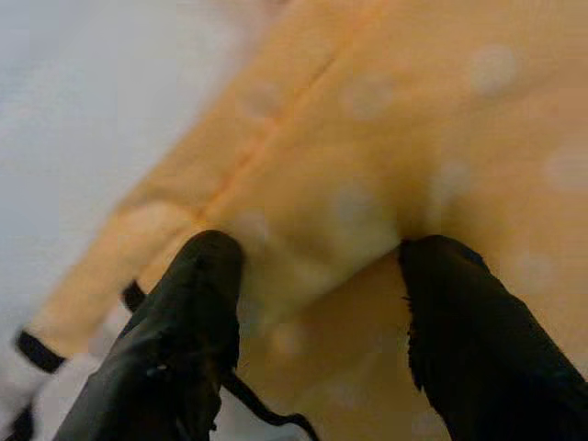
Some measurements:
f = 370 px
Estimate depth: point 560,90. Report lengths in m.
0.081 meters
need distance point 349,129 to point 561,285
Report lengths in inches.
2.5 inches
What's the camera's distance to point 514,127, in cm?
8.3 centimeters
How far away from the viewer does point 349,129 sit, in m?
0.085 meters
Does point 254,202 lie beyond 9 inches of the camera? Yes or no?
No
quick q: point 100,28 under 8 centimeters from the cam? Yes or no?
No
